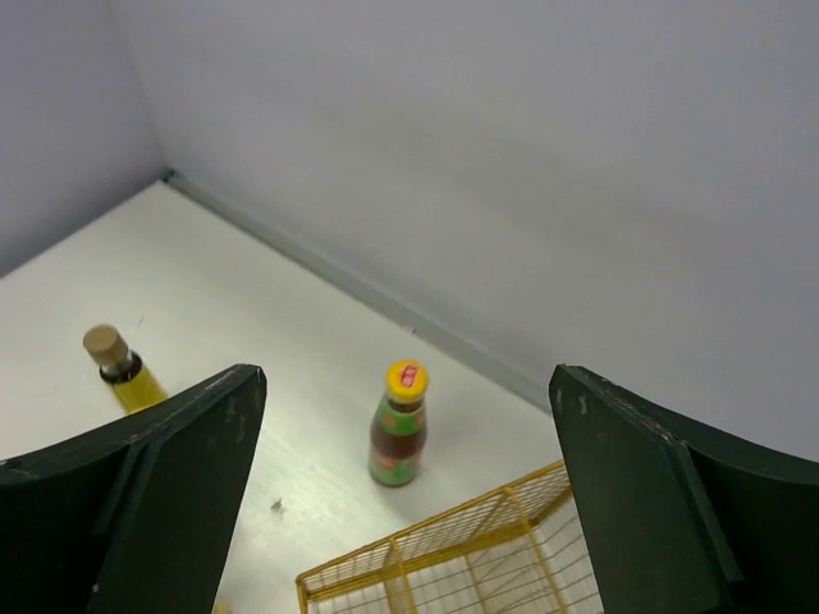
how much further forward from the jaw tips to the basket located at [507, 550]
Use a full sentence. In the pointing direction, the distance still to close between the jaws and the basket located at [507, 550] is 2.2 inches.
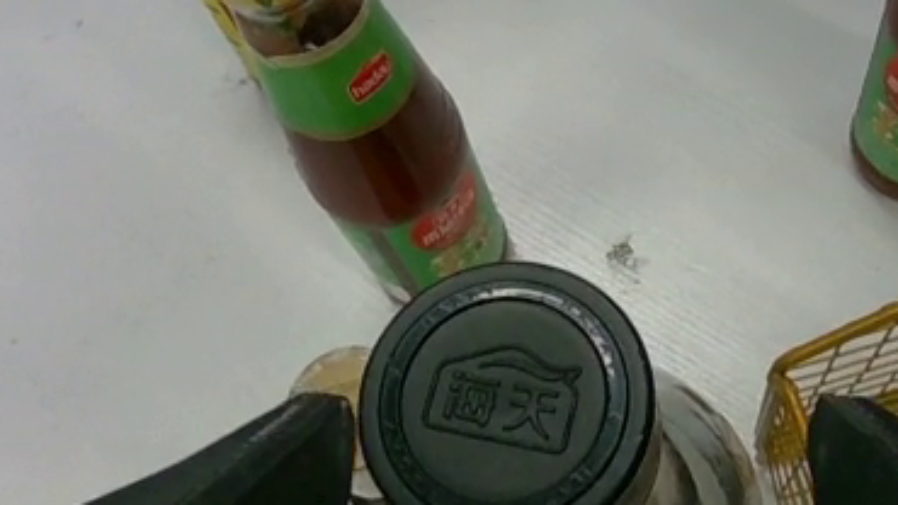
how much further forward from the jaw tips to the small bottle located at [377, 134]
Use a full sentence. In the pointing direction, the distance still to close between the jaws and the small bottle located at [377, 134] is 4.7 inches.
